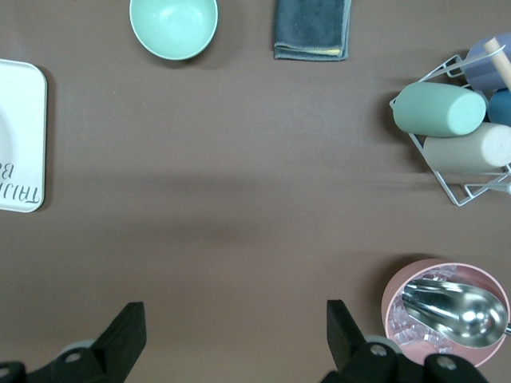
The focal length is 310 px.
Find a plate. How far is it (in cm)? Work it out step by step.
Pixel: (21, 81)
Edges: (23, 62), (23, 211)
Apparent span = 211 - 62 = 149 px
True span: about 26.6 cm
Depth = focal length * true span / apparent span = 310 * 26.6 / 149 = 55.3 cm
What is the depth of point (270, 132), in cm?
54.3
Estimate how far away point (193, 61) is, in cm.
52.8
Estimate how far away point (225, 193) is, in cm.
56.1
